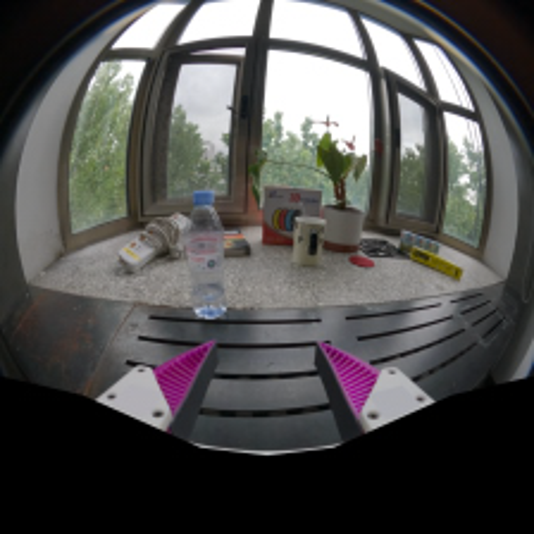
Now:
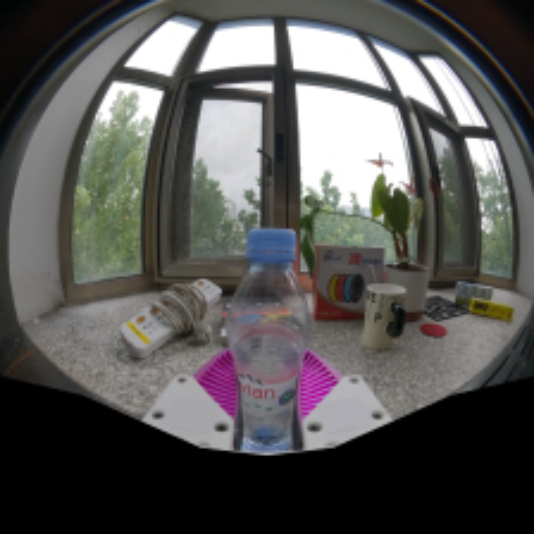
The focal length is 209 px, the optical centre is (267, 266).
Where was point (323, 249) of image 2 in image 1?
[269, 188]
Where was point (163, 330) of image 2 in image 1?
[149, 250]
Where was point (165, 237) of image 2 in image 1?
[147, 183]
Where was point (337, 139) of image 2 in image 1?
[301, 98]
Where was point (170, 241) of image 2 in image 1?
[151, 186]
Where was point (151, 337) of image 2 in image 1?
[140, 255]
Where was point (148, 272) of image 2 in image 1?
[133, 214]
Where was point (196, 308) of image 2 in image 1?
[172, 234]
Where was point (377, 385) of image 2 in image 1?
[292, 285]
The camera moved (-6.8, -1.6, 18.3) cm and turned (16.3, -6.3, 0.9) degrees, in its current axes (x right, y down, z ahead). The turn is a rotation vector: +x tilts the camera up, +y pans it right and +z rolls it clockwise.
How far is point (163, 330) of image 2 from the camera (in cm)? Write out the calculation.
Same point in image 1: (149, 250)
Lens distortion: too large to triangulate
Depth ≈ 38.3 cm
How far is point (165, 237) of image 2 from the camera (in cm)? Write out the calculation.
Same point in image 1: (147, 183)
Lens distortion: too large to triangulate
Depth ≈ 80.8 cm
